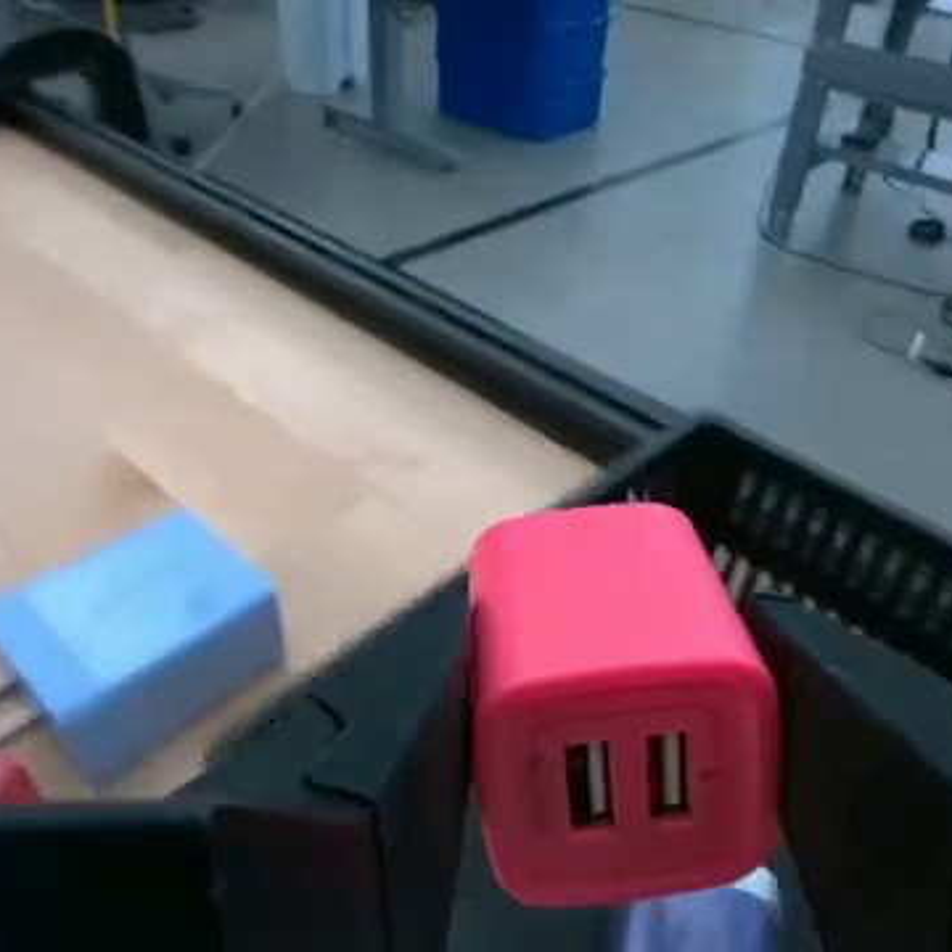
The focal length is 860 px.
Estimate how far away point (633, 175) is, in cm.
281.2
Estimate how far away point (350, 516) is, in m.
0.272
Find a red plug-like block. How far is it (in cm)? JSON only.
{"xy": [625, 688], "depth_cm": 8.4}
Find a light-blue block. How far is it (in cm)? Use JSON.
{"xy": [133, 635], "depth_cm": 19.8}
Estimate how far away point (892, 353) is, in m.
2.052
